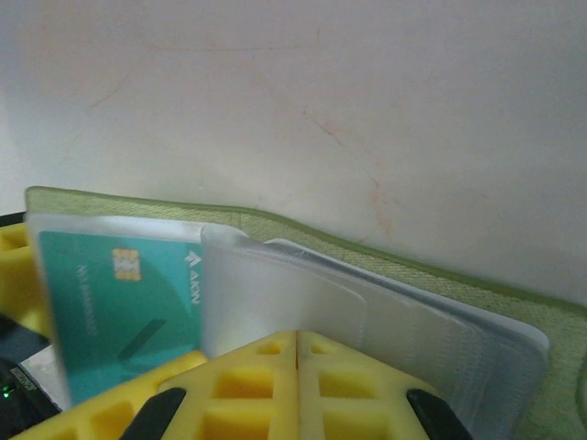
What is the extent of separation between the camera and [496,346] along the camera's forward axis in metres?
0.074

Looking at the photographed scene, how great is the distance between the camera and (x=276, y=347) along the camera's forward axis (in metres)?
0.083

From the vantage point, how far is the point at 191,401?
0.198 feet

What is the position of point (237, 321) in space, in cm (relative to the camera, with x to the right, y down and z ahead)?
(-1.7, 3.2, 11.3)

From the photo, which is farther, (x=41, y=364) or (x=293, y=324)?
(x=41, y=364)

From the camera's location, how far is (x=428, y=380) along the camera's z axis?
0.084 meters

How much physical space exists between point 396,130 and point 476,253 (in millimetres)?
31

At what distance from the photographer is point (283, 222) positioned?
0.329 ft

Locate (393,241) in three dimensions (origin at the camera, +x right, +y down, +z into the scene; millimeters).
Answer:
(24, 5, 84)

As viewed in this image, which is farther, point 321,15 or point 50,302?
point 50,302

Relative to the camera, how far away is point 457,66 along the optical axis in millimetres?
67

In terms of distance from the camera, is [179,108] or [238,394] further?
[179,108]

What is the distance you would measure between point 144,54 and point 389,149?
9.1 cm

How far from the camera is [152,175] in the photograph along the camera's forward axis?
135 millimetres

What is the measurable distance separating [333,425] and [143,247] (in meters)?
0.081

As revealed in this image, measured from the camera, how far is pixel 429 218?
0.255 feet

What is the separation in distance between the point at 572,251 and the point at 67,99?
187mm

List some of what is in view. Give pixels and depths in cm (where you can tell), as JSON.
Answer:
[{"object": "card holder", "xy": [385, 261], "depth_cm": 8.4}, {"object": "clear sleeves", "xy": [348, 312]}]
